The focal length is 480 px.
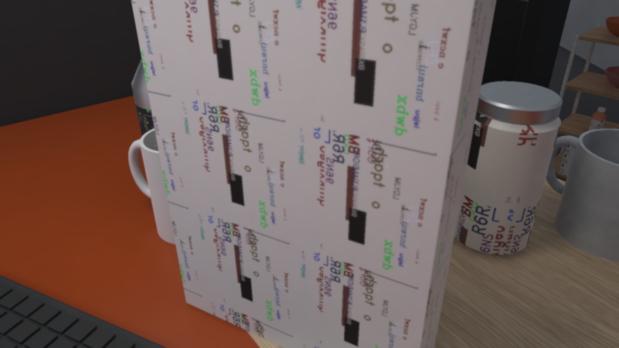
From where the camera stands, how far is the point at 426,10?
0.201m

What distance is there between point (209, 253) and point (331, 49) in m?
0.191

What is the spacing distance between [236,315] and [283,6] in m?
0.242

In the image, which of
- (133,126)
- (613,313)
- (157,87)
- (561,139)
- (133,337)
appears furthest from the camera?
(133,126)

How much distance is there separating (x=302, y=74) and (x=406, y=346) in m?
0.177

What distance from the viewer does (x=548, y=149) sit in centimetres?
39.7

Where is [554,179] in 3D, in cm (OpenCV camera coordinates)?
(26.6, 0.6, 51.6)

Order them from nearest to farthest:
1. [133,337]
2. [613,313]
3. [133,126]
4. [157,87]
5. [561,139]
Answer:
[157,87] → [133,337] → [613,313] → [561,139] → [133,126]

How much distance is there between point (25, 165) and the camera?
0.618m

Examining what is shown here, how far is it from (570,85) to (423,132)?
2255mm

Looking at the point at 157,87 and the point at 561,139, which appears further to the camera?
the point at 561,139

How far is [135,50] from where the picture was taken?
825 mm

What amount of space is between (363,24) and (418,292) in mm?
150

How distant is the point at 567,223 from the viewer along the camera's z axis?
467mm

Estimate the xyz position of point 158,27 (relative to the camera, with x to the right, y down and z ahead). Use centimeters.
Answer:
(-8.9, -8.6, 28.0)

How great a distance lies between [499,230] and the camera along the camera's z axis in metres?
0.432

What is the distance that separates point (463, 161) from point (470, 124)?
0.073 feet

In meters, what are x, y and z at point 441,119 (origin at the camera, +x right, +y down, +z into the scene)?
(0.060, -0.025, 0.219)

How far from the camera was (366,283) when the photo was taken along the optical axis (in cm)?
28.7

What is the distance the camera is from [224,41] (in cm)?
26.0

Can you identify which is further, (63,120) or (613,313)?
(63,120)

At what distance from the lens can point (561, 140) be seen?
1.622 ft

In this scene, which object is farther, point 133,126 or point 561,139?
point 133,126
